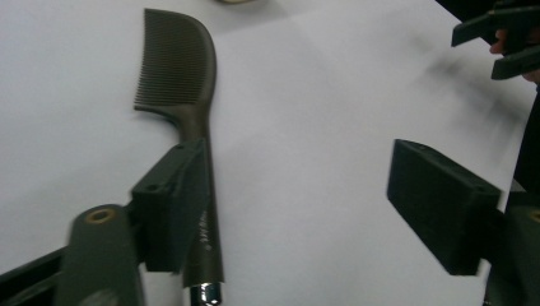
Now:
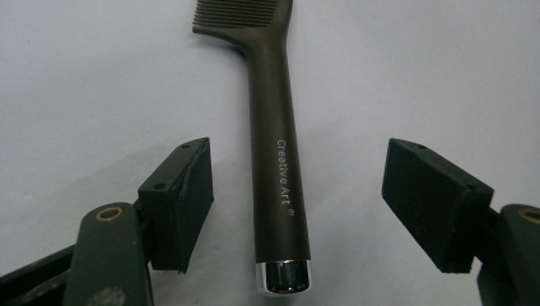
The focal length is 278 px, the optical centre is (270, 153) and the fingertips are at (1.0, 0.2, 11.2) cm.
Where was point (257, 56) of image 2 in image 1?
[186, 127]
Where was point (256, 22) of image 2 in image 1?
[185, 100]
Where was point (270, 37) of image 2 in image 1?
[197, 112]
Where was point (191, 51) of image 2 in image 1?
[132, 124]
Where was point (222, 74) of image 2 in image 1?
[157, 141]
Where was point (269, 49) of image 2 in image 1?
[195, 121]
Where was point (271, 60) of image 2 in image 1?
[197, 130]
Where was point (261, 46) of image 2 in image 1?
[189, 119]
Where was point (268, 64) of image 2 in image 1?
[193, 133]
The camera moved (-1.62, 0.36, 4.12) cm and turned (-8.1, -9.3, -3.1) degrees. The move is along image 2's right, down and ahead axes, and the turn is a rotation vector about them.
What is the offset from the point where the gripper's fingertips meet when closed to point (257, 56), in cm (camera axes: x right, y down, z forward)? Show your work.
Match in image 1: (186, 127)
Lens distortion: small
Without the rotation = (186, 127) rotated by (8.1, 9.3, 3.1) degrees = (235, 85)
Shift in y = 85 − 56 = 29 px
Pixels from centre = 85 − 153 = -68 px
Depth = (focal length × move down − pixels from centre × move ahead) ÷ shift = (278 × 0.36 − (-68) × 4.12) ÷ 29 = (100.08 − (-280.16)) ÷ 29 = 380.24 ÷ 29 = 13.1 cm
Right of the camera = (x − centre x) × depth ÷ focal length = (257 − 270) × 13.1 ÷ 278 = -0.6 cm
Down from the camera = (y − centre y) × depth ÷ focal length = (56 − 153) × 13.1 ÷ 278 = -4.6 cm
From the fingertips = (right, down, depth) − fingertips = (-0.6, -4.6, 13.1) − (1.0, 0.2, 11.2) = (-1.6, -4.8, 1.9) cm
Between the fingers? no
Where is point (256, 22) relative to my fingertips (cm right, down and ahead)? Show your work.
Match in image 1: (185, 100)
Lens distortion: small
Without the rotation = (185, 100) rotated by (8.1, 9.3, 3.1) degrees = (234, 57)
Shift in y = 57 − 22 = 35 px
Pixels from centre = 57 − 153 = -96 px
Depth = (focal length × move down − pixels from centre × move ahead) ÷ shift = (278 × 0.36 − (-96) × 4.12) ÷ 35 = (100.08 − (-395.52)) ÷ 35 = 495.6 ÷ 35 = 14.2 cm
Right of the camera = (x − centre x) × depth ÷ focal length = (256 − 270) × 14.2 ÷ 278 = -0.7 cm
Down from the camera = (y − centre y) × depth ÷ focal length = (22 − 153) × 14.2 ÷ 278 = -6.7 cm
From the fingertips = (right, down, depth) − fingertips = (-0.7, -6.7, 14.2) − (1.0, 0.2, 11.2) = (-1.7, -6.9, 3.0) cm
Between the fingers? no
